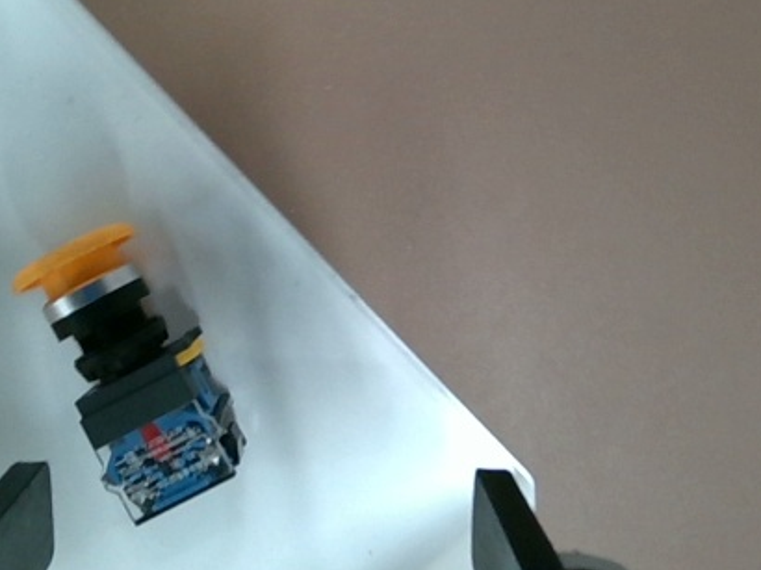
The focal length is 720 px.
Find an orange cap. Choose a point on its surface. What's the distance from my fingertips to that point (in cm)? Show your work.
Where the fingertips would meet: at (269, 485), depth ≈ 16.4 cm
Orange cap: at (91, 257), depth ≈ 21.6 cm
Forward = object depth - fingertip depth = 21.6 - 16.4 = 5.2 cm
Right of the fingertips ≈ -5.7 cm
Down from the fingertips ≈ -5.0 cm
Straight-line distance = √(forward² + right² + down²) = √(5.2² + (-5.7)² + (-5.0)²) = 9.2 cm
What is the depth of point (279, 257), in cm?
23.7
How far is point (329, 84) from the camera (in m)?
0.44
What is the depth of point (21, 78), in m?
0.24
